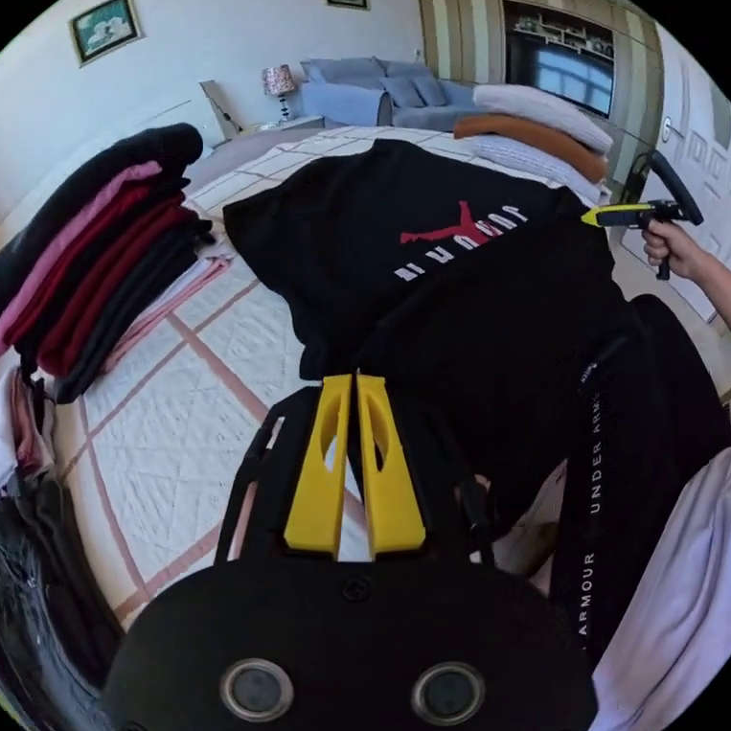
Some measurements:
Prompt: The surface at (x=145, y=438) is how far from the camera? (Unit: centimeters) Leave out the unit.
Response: 20.4

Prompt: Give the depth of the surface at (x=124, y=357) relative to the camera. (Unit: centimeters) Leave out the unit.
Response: 27.7

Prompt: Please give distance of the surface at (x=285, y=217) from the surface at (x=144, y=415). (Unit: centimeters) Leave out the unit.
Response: 31.8

